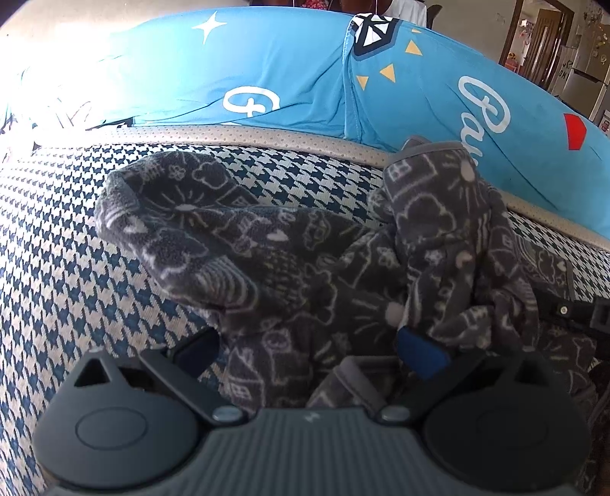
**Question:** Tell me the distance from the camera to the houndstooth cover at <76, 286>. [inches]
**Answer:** ~7.3 in.

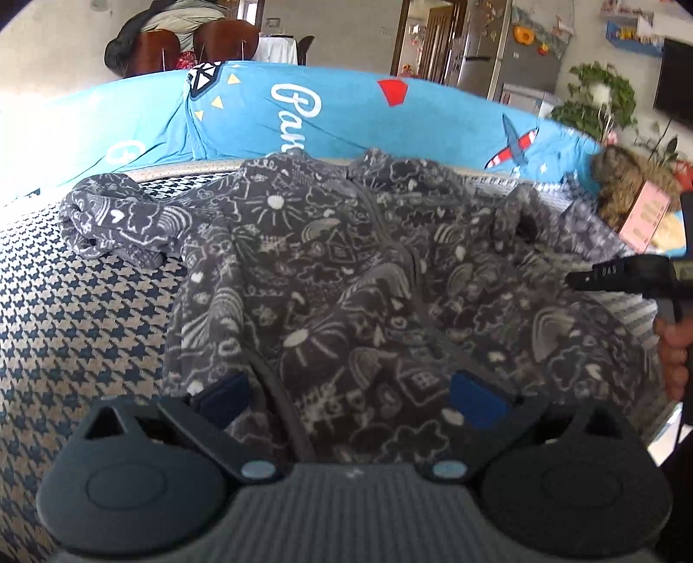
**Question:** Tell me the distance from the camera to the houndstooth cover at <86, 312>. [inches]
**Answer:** ~8.3 in.

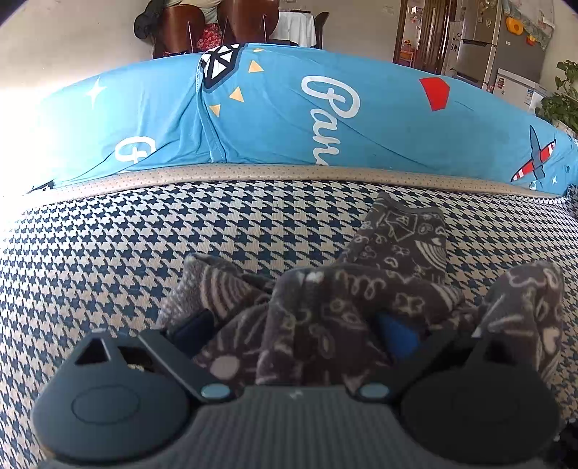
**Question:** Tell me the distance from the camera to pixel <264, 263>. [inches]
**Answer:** ~10.0 in.

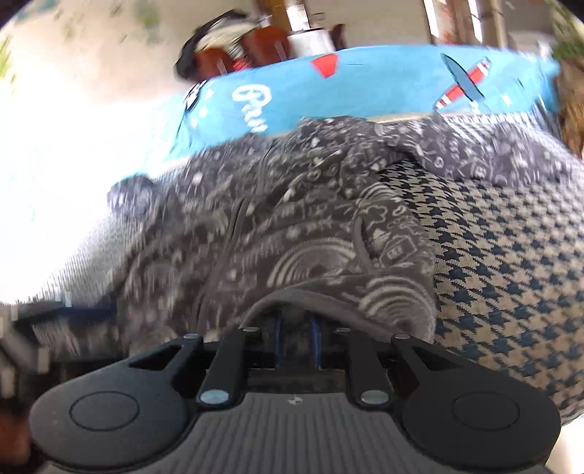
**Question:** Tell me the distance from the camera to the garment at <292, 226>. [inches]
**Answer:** ~10.7 in.

